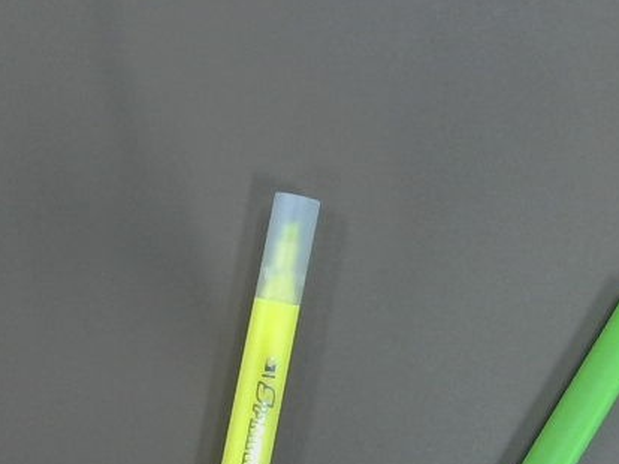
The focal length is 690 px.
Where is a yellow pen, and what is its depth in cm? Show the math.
Pixel: (250, 440)
Edges: (236, 394), (280, 403)
Apparent size = √((280 - 236)² + (403 - 394)²) = 45 px
Real size ≈ 1.5 cm
Depth = focal length × real size / apparent size = 690 × 1.5 / 45 = 23.0 cm
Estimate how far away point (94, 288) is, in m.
0.235
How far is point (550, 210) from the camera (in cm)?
26.3
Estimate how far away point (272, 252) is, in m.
0.234
